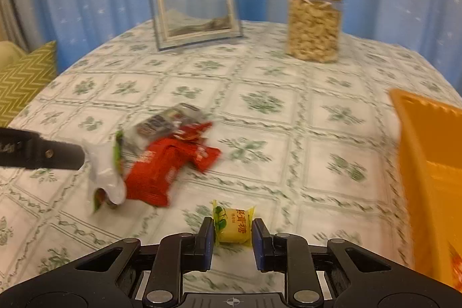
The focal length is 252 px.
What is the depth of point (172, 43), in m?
0.417
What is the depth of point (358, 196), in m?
0.196
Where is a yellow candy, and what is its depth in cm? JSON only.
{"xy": [234, 224], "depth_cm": 14.1}
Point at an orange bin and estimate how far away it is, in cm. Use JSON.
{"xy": [435, 147], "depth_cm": 20.7}
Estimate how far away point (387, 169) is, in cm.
21.6
